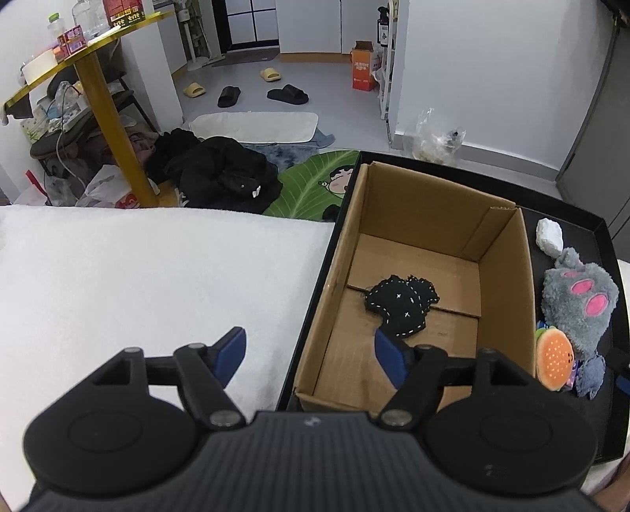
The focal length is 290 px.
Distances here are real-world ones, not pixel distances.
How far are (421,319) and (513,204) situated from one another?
0.423 ft

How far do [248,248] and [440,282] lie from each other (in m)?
0.198

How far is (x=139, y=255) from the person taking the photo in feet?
1.011

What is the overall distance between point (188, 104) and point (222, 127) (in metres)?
0.491

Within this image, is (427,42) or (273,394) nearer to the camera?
(273,394)

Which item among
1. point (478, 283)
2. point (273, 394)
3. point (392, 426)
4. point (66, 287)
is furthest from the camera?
point (66, 287)

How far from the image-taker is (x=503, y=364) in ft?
0.261

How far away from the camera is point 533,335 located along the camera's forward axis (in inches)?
5.75

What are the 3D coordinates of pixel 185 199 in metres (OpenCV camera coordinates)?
(-0.421, -0.211, 0.905)

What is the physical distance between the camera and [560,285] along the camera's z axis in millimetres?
219

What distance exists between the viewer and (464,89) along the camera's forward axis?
0.832m

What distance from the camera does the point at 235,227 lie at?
1.064 feet

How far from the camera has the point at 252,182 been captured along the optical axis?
836 mm

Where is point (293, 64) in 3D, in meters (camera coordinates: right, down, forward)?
(-0.128, -1.406, 1.734)

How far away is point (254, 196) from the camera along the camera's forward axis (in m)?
0.835

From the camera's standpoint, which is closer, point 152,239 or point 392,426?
point 392,426

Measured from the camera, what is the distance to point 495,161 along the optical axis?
1035 mm

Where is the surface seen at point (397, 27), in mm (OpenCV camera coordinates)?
(317, -866, 782)

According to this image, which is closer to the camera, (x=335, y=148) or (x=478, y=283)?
(x=478, y=283)

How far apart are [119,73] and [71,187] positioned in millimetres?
482

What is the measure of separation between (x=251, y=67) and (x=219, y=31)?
768 millimetres

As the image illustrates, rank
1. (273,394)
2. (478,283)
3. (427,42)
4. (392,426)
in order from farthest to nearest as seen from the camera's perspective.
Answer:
(427,42)
(478,283)
(273,394)
(392,426)

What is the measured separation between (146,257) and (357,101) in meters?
1.405
